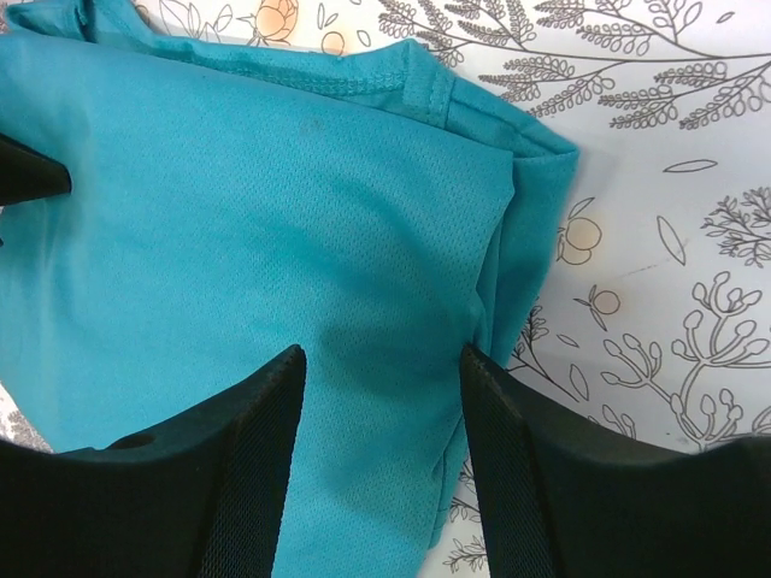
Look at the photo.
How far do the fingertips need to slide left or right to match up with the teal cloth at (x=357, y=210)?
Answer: Left 0.7 cm
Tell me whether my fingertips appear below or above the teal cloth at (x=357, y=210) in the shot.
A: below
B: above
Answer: A
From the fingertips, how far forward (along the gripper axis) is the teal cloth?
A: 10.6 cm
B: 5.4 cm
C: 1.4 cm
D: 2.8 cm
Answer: D
